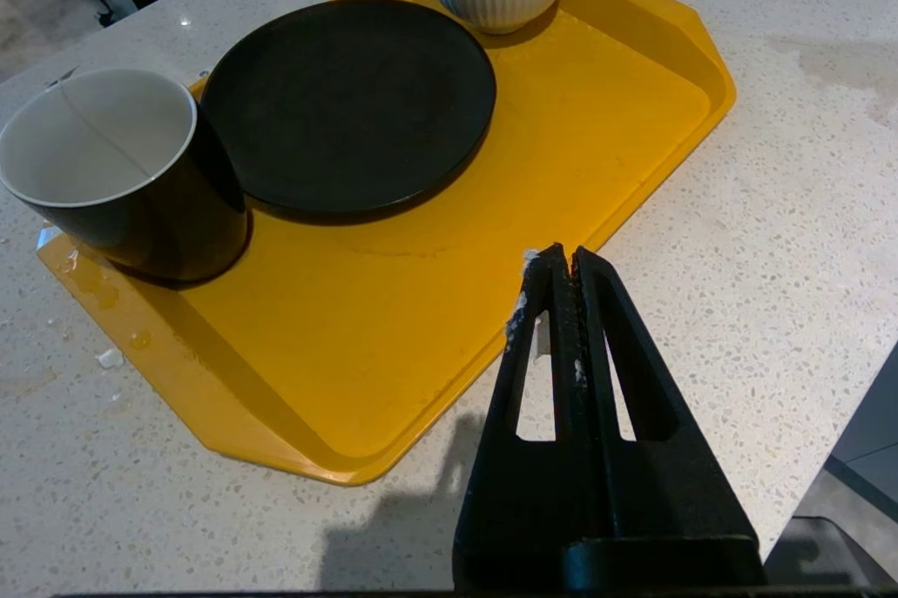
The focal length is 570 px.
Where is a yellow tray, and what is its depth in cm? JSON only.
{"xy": [377, 355], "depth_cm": 31.6}
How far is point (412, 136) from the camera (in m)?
0.380
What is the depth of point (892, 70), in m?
0.437
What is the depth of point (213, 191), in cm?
29.3
